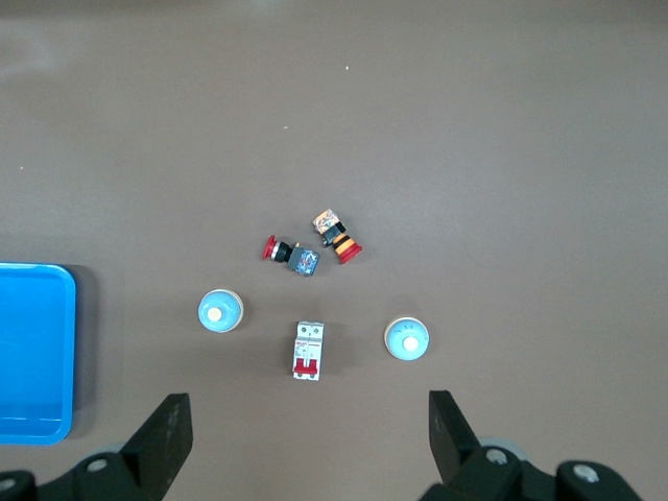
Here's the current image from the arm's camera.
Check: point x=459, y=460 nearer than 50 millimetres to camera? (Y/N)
N
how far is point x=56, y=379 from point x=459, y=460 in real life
687 millimetres
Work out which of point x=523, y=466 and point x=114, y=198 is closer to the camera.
Point x=523, y=466
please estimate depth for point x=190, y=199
606 millimetres
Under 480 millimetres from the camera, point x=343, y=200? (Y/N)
N
